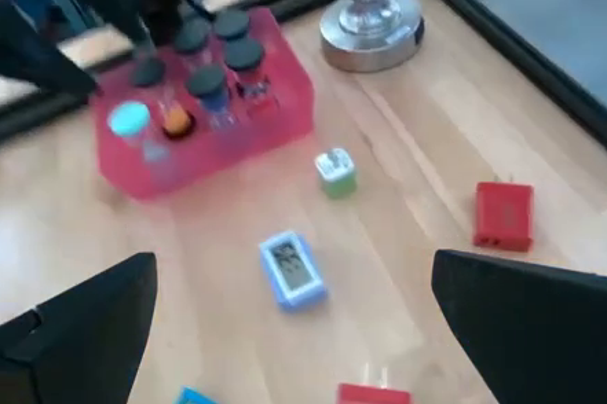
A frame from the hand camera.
[request] Sideways, where's the red plug block near x=503, y=199 compared to the fingertips in metres?
[reply] 0.205 m to the right
[request] The red plug block near x=503, y=199: still ahead of the fingertips after they advance 0.2 m in the direction they face? (yes/no)
[reply] yes
